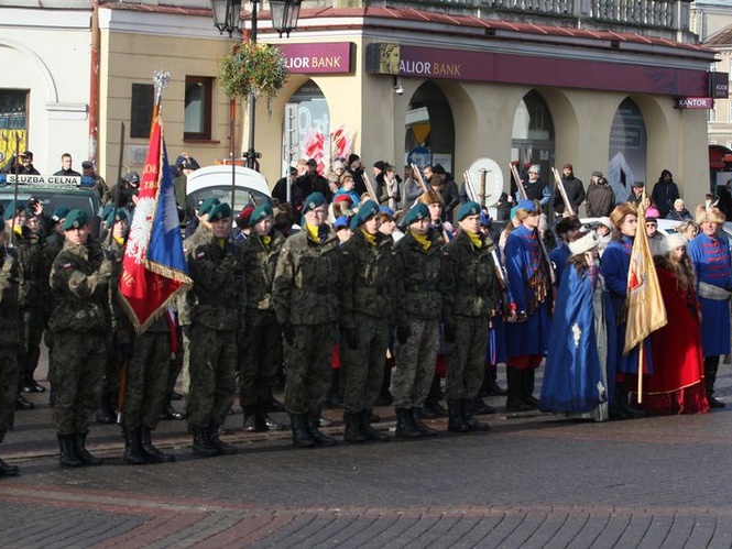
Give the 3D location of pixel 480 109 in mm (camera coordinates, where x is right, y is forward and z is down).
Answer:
(2167, 33122, -3126)

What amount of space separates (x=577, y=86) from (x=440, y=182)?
13.2 meters

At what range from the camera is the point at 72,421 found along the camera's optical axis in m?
12.3

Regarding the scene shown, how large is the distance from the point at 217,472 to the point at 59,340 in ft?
4.76

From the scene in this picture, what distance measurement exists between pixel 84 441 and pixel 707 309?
23.2 feet

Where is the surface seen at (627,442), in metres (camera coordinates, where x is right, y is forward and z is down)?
(2.11, 14.10, 1.36)

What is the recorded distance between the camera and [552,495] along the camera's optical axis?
11.4 m

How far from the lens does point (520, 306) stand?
15.8 metres

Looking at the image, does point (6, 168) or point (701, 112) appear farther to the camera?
point (701, 112)

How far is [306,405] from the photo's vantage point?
13.7m

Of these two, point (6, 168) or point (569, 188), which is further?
point (569, 188)

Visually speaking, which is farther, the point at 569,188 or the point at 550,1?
the point at 550,1

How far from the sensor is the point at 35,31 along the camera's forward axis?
29.3 m

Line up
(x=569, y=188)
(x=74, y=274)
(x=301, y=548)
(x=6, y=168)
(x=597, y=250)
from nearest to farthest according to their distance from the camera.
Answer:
(x=301, y=548)
(x=74, y=274)
(x=597, y=250)
(x=6, y=168)
(x=569, y=188)

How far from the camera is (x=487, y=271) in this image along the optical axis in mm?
14772

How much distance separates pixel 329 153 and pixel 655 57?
1001 cm

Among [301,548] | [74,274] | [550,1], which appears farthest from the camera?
[550,1]

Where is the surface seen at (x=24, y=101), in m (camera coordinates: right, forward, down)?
(-5.74, 29.46, -2.91)

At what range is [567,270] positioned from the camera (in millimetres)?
15552

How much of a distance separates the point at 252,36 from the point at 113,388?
10.0 meters

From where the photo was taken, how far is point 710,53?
1526 inches

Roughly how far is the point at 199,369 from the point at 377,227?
6.39 feet

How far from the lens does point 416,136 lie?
33124mm
